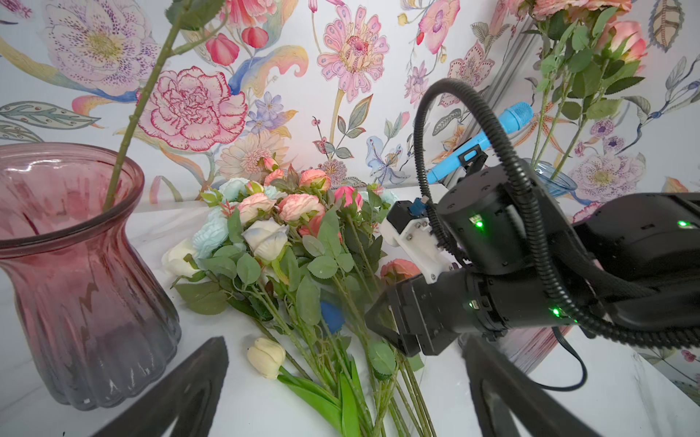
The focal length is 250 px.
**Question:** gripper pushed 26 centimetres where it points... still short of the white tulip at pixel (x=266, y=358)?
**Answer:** No.

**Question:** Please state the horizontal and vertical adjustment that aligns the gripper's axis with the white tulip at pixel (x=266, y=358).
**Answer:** It needs 8.9 centimetres to the left and 17.2 centimetres down.

